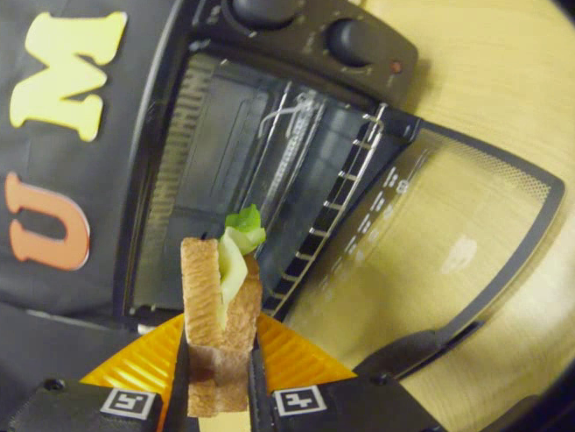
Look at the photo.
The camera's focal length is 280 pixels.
The z-distance from the camera to pixel [108, 222] is 59 centimetres.
The depth of pixel [100, 281] is 66 centimetres.
From the lens, pixel [347, 173] is about 21 centimetres away.
